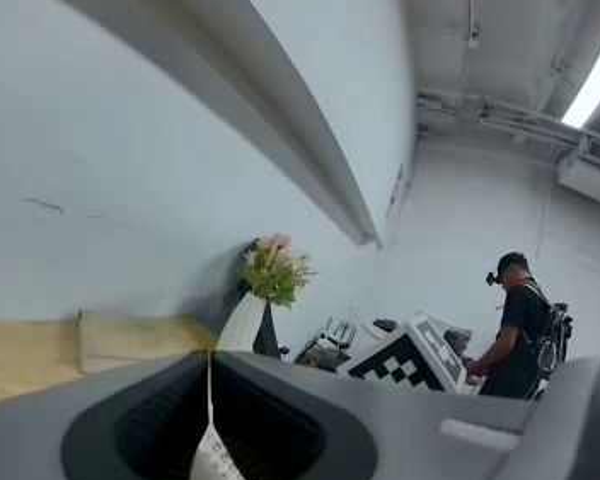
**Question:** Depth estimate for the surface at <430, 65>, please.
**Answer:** About 2387 mm.

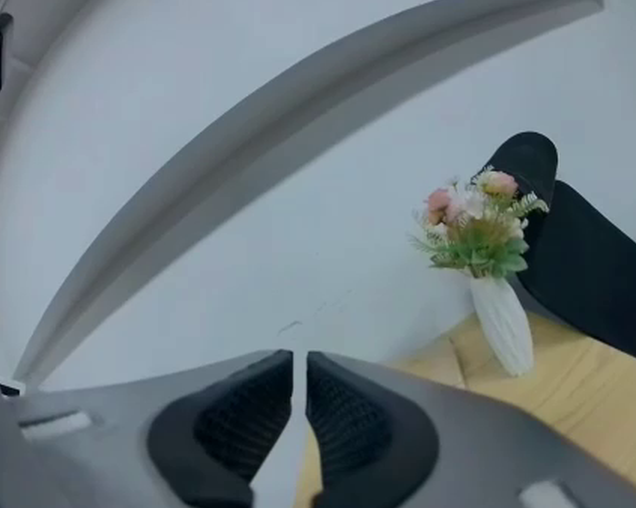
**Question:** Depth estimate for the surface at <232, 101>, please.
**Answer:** About 432 mm.

